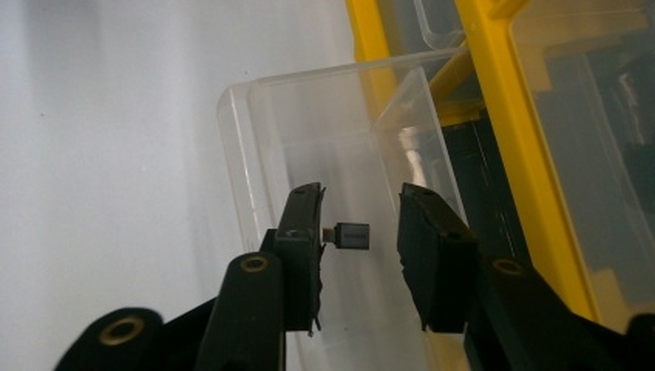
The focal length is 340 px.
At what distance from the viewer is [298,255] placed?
75 millimetres

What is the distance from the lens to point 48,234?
19.4 centimetres

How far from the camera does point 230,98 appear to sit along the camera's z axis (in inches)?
4.54

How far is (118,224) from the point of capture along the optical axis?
20.0 centimetres

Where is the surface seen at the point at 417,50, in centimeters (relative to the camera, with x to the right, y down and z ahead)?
(4.8, -7.2, 17.8)

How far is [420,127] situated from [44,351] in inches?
9.09

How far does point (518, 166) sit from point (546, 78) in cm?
2.9

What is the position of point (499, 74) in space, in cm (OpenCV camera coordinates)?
(6.0, -3.8, 11.7)

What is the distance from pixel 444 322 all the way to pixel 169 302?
6.81 inches

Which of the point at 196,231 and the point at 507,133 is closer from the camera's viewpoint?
the point at 507,133

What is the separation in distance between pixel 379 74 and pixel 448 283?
0.09 metres

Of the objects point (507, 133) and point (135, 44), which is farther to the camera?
point (135, 44)

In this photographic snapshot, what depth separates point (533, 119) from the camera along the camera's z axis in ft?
0.37

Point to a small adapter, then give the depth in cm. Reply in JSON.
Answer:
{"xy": [351, 234], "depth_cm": 18.7}

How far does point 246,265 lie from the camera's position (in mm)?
70

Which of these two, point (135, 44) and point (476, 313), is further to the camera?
point (135, 44)

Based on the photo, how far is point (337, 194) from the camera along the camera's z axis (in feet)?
0.73

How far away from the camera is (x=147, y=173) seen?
20.8 centimetres
